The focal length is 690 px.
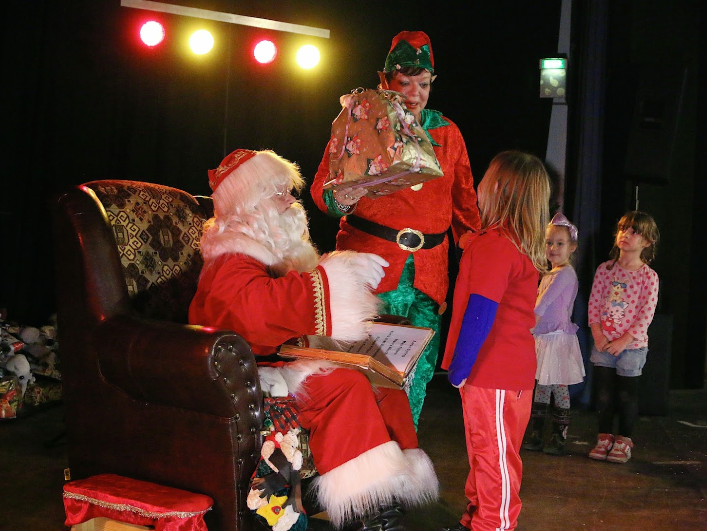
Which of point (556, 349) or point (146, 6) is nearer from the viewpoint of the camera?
point (556, 349)

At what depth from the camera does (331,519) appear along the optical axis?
1.97 metres

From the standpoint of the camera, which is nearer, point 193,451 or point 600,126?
point 193,451

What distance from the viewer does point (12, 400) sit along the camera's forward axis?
3.66 meters

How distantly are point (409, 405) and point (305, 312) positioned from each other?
55 cm

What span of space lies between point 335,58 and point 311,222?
1125 millimetres

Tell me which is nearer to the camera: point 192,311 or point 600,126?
point 192,311

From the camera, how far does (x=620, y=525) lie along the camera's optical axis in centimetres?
245

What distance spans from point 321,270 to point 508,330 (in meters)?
0.61

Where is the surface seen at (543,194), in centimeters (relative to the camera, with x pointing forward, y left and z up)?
(218, -60, 23)

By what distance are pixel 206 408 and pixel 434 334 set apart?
0.86 m

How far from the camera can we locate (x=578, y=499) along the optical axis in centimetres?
272

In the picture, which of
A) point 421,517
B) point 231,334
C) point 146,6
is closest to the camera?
point 231,334

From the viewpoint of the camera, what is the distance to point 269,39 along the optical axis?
4.57 m

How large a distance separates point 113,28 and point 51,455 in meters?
2.66

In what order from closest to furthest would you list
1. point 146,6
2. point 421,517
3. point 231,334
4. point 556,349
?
point 231,334
point 421,517
point 556,349
point 146,6

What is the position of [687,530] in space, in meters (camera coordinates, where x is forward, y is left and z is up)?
(2.42, -1.19, -0.94)

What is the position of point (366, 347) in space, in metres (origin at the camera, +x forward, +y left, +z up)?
(2.12, -0.04, -0.25)

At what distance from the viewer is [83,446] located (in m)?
2.16

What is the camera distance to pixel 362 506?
196cm

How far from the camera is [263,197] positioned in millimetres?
2200

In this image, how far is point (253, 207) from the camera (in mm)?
2193

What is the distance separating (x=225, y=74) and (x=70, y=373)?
9.66ft
